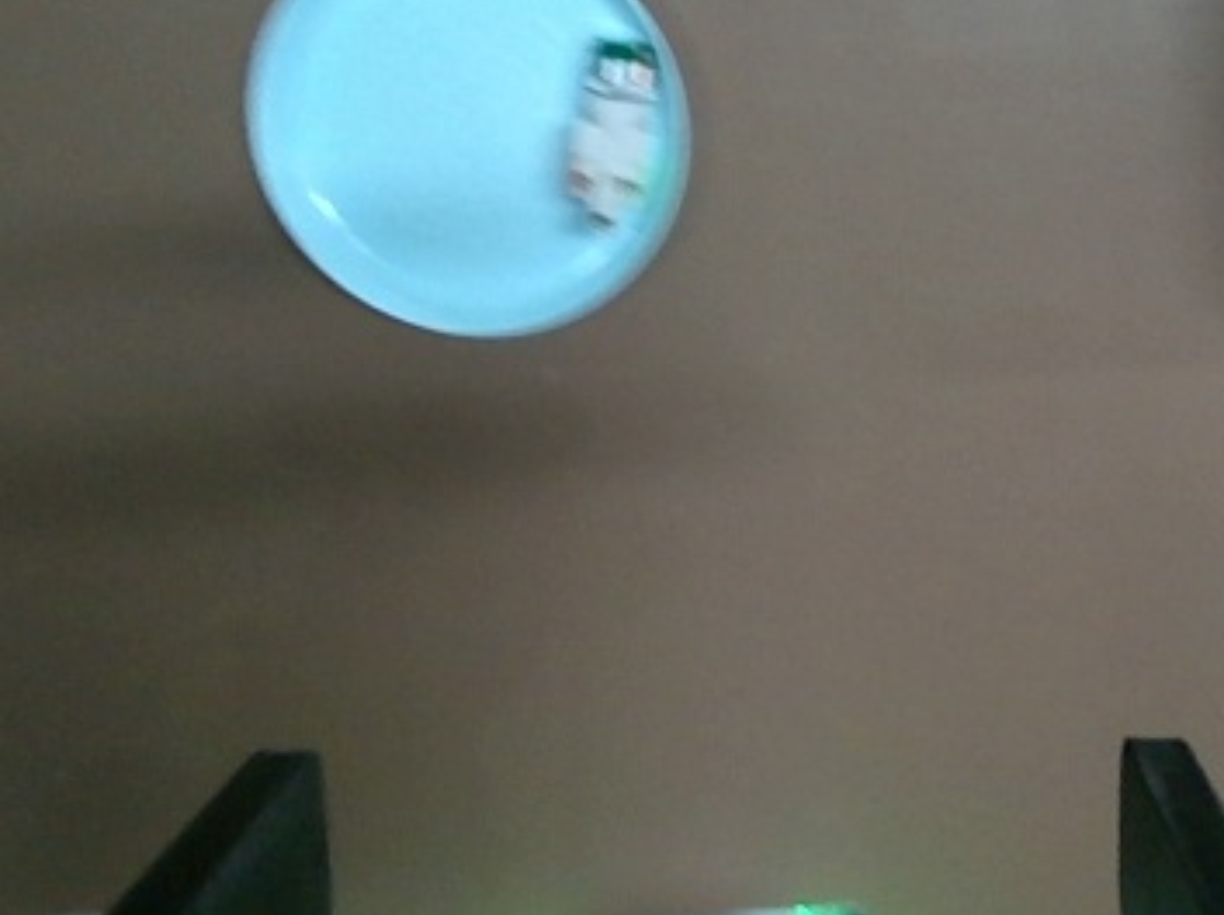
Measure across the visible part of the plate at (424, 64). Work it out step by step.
True size ≈ 19.1 cm
Opposite edges: (247, 121), (688, 121)
Size in pixels = 688 - 247 = 441 px
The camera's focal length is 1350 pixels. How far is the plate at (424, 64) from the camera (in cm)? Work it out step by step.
Distance from the camera = focal length * true size / size in pixels = 1350 * 19.1 / 441 = 58.5 cm
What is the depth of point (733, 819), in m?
0.695
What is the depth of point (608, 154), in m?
0.564
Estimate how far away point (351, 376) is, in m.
0.625
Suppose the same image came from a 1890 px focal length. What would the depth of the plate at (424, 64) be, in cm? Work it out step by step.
Distance from the camera = focal length * true size / size in pixels = 1890 * 19.1 / 441 = 81.9 cm
